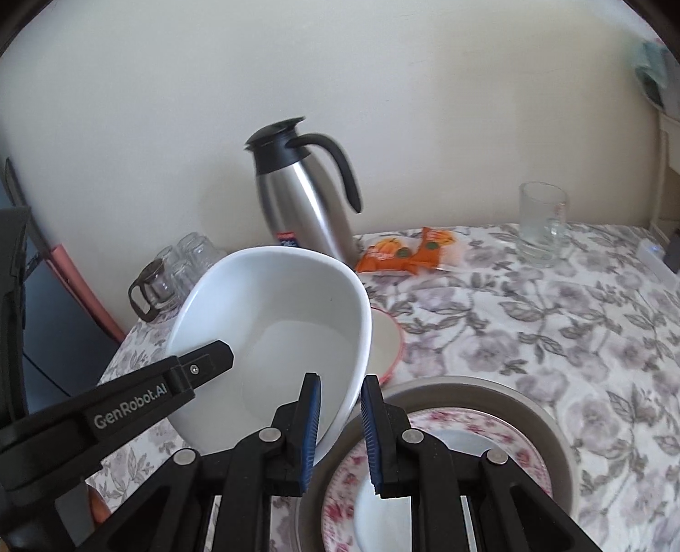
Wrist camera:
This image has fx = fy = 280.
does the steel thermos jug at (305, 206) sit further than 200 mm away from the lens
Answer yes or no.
yes
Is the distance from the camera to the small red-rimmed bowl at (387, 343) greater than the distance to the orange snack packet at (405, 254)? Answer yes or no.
no
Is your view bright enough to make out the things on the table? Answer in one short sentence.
Yes, the view is bright enough to make out the things on the table.
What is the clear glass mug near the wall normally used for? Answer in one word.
Drinking
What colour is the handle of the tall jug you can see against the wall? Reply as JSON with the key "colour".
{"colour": "black"}
